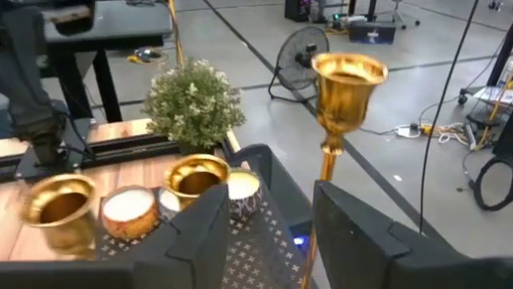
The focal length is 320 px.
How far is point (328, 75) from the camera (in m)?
0.140
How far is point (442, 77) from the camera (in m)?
3.089
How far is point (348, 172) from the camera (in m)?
1.963
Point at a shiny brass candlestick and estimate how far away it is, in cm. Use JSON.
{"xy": [60, 197], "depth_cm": 15.2}
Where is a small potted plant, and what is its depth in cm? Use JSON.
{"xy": [192, 102], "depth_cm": 57.5}
